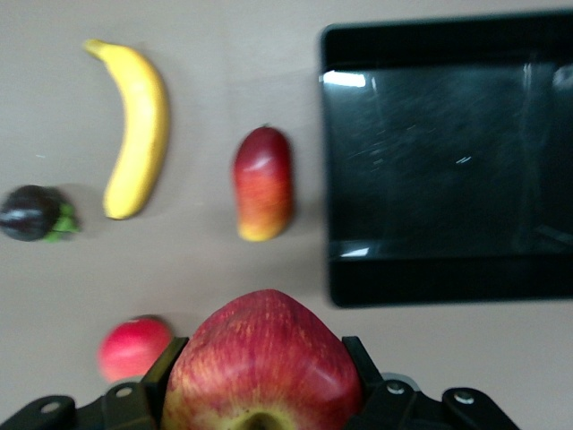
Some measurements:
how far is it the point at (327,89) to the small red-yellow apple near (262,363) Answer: Approximately 320 mm.
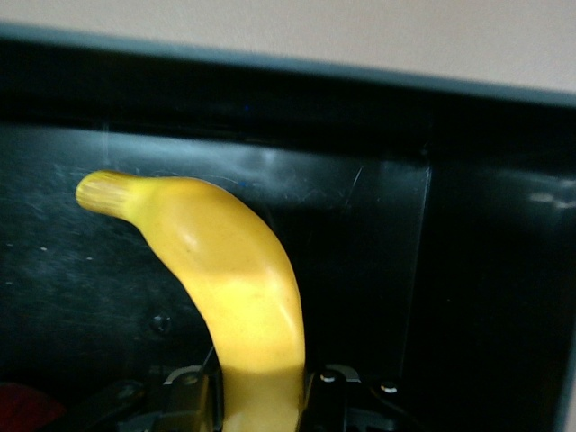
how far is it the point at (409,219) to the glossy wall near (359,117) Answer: Approximately 90 mm.
